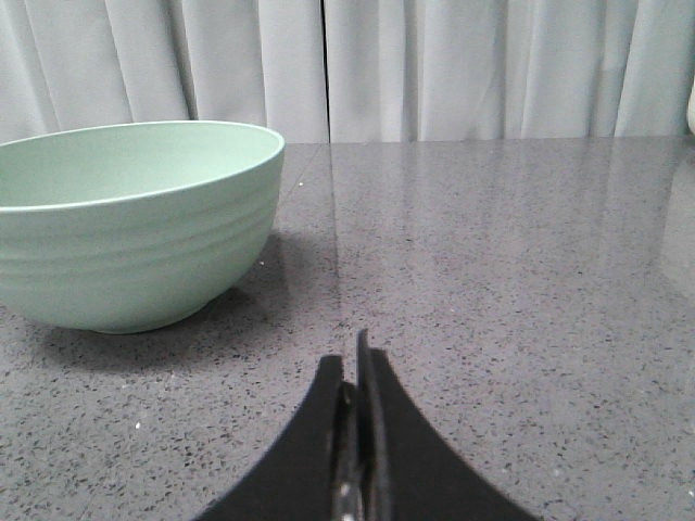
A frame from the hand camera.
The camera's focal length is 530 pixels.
Q1. Depth to pixel (416, 295), please. (in cm) Reply in plain English.
A1. The depth of pixel (416, 295) is 34.0 centimeters.

Q2. distance from camera to pixel (180, 203) in cm? Reply in plain English.
A2. Seen from the camera, pixel (180, 203) lies at a depth of 24.5 centimeters.

Q3. Estimate the distance from the camera to pixel (40, 60). (in cm) Reply in plain English.
A3. In this image, the depth of pixel (40, 60) is roughly 75.3 centimeters.

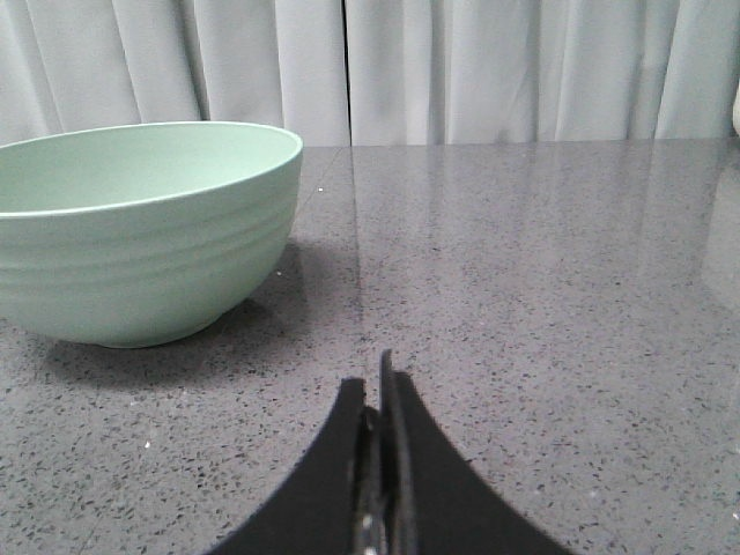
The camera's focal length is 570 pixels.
Q4. Depth to pixel (394, 520), please. (in cm) Reply in plain English.
A4. The depth of pixel (394, 520) is 7.9 centimeters.

Q5. distance from camera to pixel (186, 420) in cm? Reply in plain English.
A5. Seen from the camera, pixel (186, 420) lies at a depth of 25.6 centimeters.

Q6. Estimate the distance from the camera to pixel (459, 295). (in cm) Reply in plain English.
A6. In this image, the depth of pixel (459, 295) is roughly 35.5 centimeters.

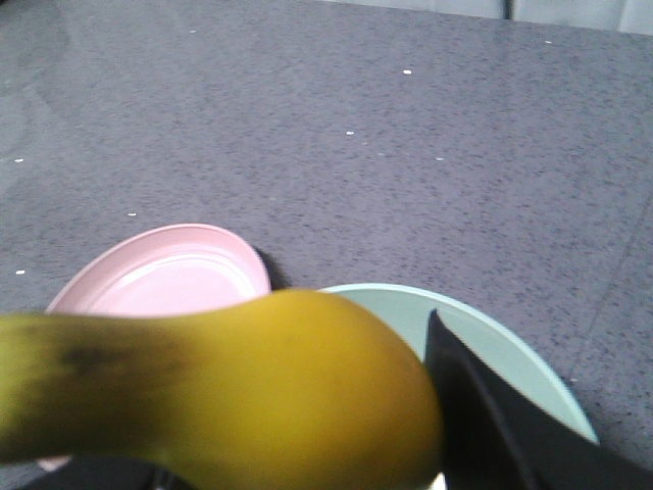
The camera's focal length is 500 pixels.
Q7. Depth to pixel (83, 45), please. (in cm) Reply in plain English.
A7. The depth of pixel (83, 45) is 76.8 centimeters.

Q8. distance from camera to pixel (485, 377) in cm? Reply in plain English.
A8. Seen from the camera, pixel (485, 377) lies at a depth of 8.4 centimeters.

Q9. Estimate the distance from the camera to pixel (602, 267). (in cm) Reply in plain English.
A9. In this image, the depth of pixel (602, 267) is roughly 33.4 centimeters.

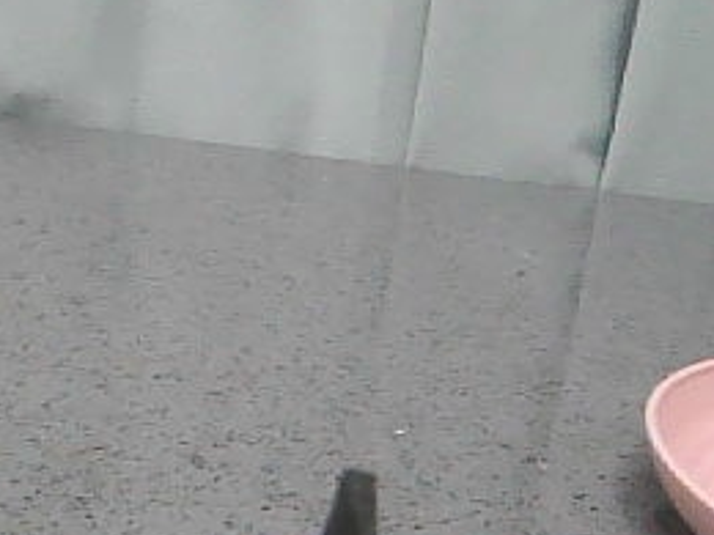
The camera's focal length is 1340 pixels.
Q10. Depth to pixel (344, 17), please. (in cm) Reply in plain English.
A10. The depth of pixel (344, 17) is 77.2 centimeters.

Q11. distance from camera to pixel (427, 157) in cm? Reply in plain English.
A11. Seen from the camera, pixel (427, 157) lies at a depth of 79.5 centimeters.

Q12. Estimate the distance from the camera to pixel (204, 12). (in cm) Reply in plain English.
A12. In this image, the depth of pixel (204, 12) is roughly 77.2 centimeters.

